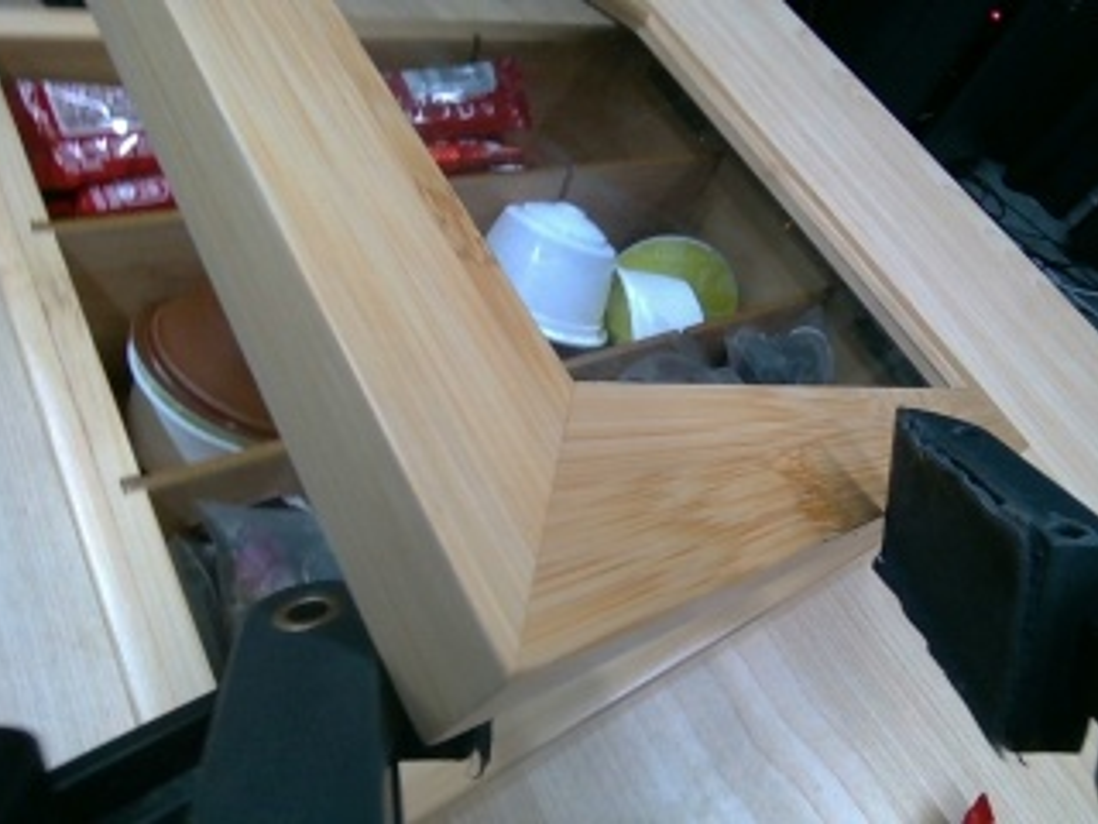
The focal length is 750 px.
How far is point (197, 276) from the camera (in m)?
0.19
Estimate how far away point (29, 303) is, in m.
0.15
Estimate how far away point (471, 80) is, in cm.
26.2
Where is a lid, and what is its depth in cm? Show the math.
Location: (187, 348)
Opposite edges: (167, 304), (224, 429)
Size in the image = sqrt((224 - 167)^2 + (429 - 304)^2) = 137 px
Actual size: about 3.4 cm
Depth = focal length * actual size / size in the image = 750 * 3.4 / 137 = 18.6 cm
